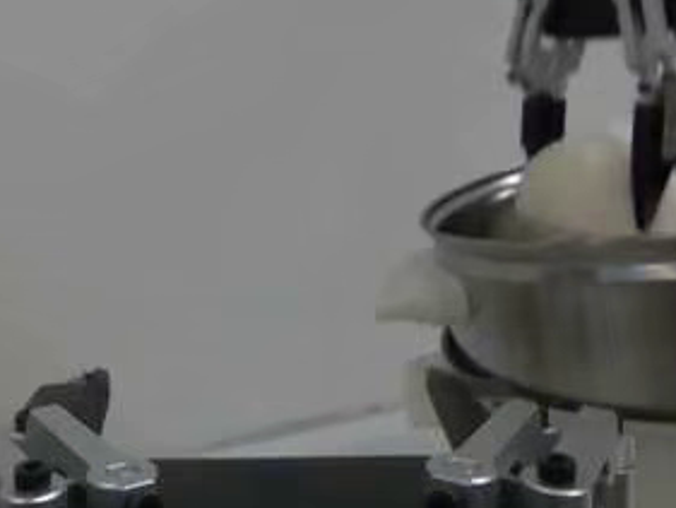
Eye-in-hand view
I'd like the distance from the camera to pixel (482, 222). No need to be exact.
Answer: 50 centimeters
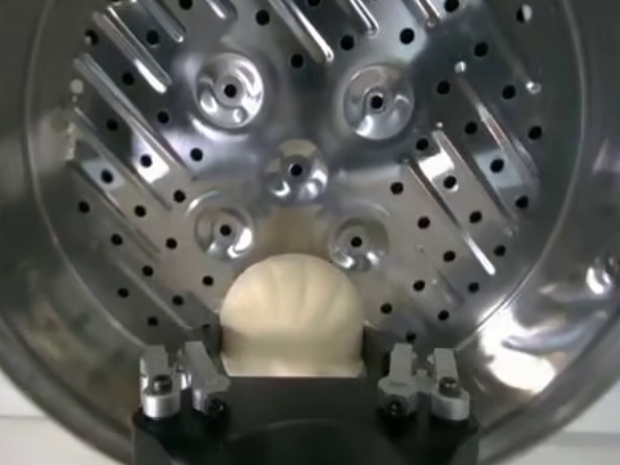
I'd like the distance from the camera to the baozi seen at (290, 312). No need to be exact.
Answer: 22 centimeters
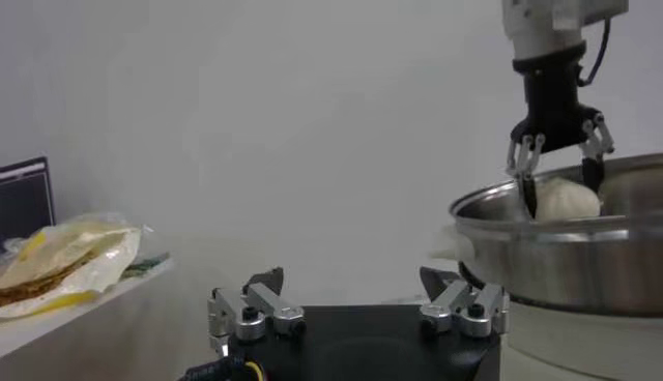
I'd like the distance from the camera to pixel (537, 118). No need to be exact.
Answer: 38 centimeters
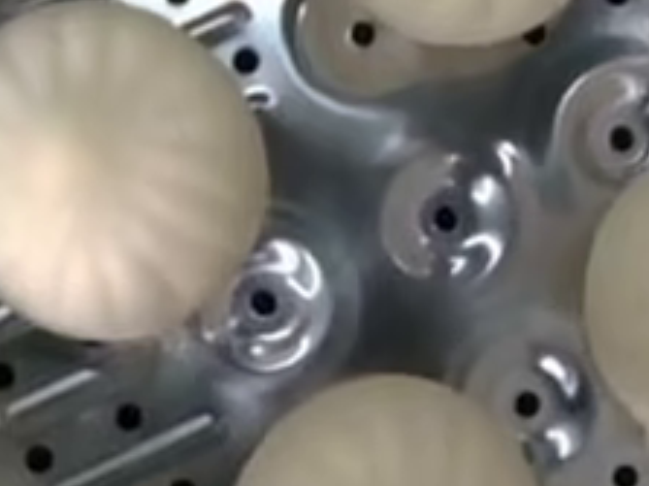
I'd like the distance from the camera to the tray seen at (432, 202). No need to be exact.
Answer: 25 centimeters
